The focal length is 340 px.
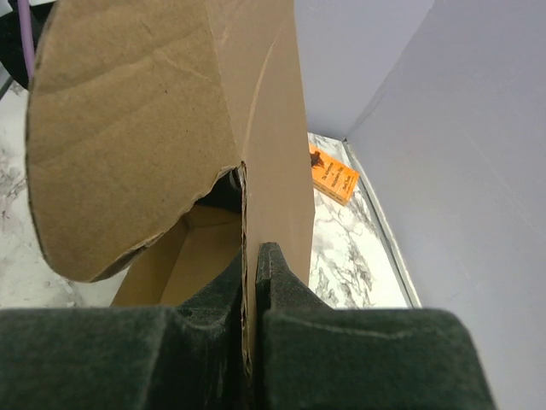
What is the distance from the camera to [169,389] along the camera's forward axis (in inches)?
1.29

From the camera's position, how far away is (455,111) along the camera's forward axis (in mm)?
623

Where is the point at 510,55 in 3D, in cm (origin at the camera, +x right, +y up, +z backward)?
(38.4, 24.6, -54.0)

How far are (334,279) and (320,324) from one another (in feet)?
1.840

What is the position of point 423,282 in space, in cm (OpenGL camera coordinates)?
(28.0, -14.2, -62.9)

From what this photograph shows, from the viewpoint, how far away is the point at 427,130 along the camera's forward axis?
678mm

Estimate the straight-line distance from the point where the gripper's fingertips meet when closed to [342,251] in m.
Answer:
0.498

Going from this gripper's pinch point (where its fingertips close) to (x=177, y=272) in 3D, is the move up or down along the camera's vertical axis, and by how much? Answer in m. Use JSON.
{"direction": "down", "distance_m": 0.062}

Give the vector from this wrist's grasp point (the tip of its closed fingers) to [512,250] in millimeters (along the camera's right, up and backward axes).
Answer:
(358, -47, -341)

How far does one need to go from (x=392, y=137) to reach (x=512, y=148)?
0.935 feet

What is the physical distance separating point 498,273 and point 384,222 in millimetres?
258

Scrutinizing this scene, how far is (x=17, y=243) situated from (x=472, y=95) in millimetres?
738

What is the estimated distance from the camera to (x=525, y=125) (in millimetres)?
501

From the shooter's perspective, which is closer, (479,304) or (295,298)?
(295,298)

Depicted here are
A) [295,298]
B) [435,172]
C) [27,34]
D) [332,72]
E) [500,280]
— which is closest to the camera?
[295,298]

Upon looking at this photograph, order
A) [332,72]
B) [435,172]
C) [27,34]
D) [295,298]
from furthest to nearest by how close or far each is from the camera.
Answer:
[332,72], [435,172], [27,34], [295,298]

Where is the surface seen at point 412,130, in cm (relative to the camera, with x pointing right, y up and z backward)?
(29.6, 16.4, -71.9)

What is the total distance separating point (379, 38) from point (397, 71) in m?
0.091

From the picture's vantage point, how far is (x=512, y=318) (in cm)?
47.6

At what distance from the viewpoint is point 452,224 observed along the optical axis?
1.944 feet

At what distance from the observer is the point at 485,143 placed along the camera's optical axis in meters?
0.556

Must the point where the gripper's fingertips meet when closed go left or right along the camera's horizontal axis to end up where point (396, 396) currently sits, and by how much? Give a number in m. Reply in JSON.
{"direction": "right", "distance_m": 0.018}

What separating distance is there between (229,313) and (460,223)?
1.987 feet

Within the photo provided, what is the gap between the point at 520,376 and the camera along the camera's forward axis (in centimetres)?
45.3

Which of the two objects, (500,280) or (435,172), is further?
(435,172)

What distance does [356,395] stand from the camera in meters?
0.029
